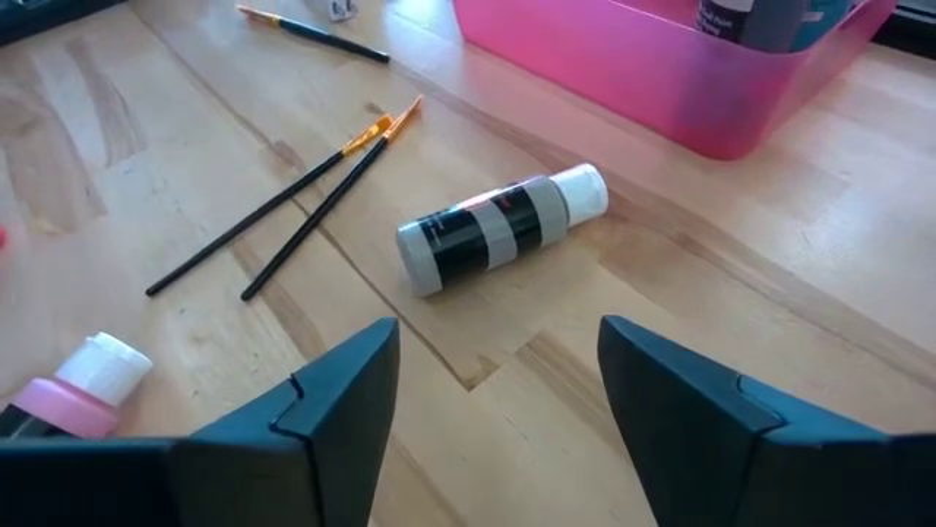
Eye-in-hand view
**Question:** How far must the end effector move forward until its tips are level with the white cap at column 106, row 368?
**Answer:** About 6.7 cm.

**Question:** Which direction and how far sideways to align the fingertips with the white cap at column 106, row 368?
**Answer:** 15.6 cm to the left.

